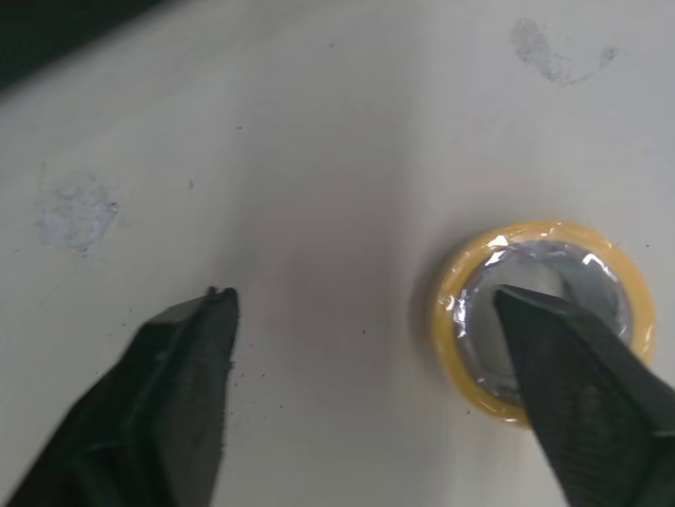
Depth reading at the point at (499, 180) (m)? 0.108 m
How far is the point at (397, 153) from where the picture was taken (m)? 0.110 m
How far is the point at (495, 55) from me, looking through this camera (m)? 0.110 m
